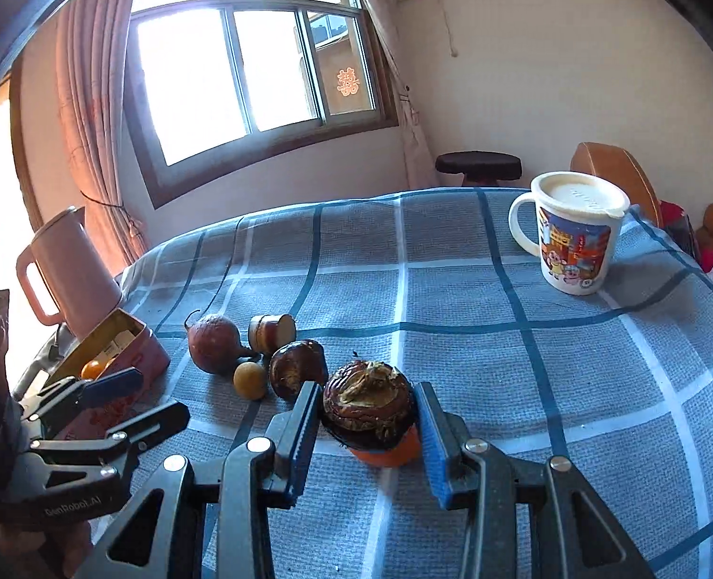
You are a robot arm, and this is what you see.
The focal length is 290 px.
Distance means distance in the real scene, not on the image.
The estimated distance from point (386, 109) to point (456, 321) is 223.5 cm.
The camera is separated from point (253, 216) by 41.0 cm.
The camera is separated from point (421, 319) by 23.3 cm.
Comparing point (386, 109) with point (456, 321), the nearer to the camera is point (456, 321).
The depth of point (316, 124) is 160.4 cm.
